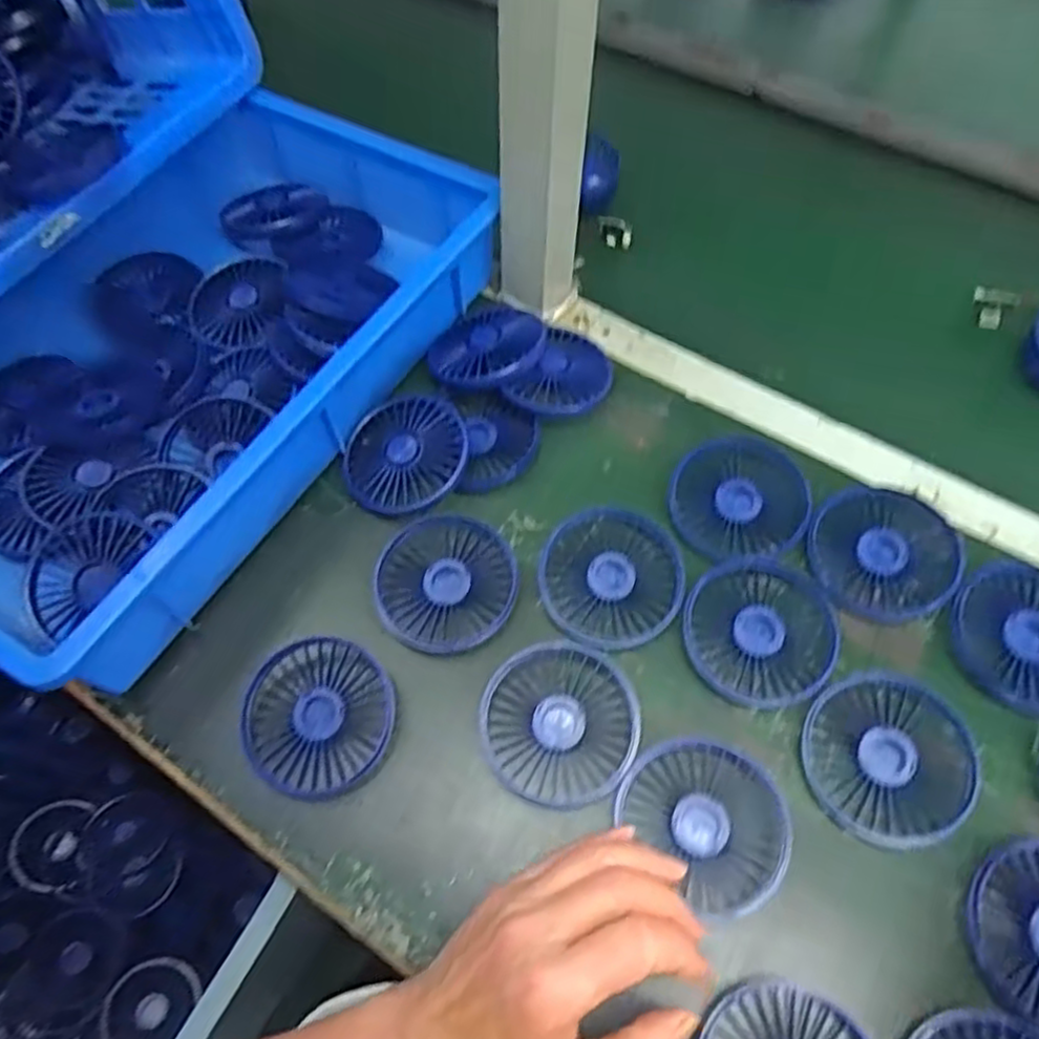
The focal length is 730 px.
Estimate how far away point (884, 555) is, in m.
0.45
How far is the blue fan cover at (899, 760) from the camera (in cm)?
40.0
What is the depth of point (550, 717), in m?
0.40
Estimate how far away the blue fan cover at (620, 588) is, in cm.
45.9
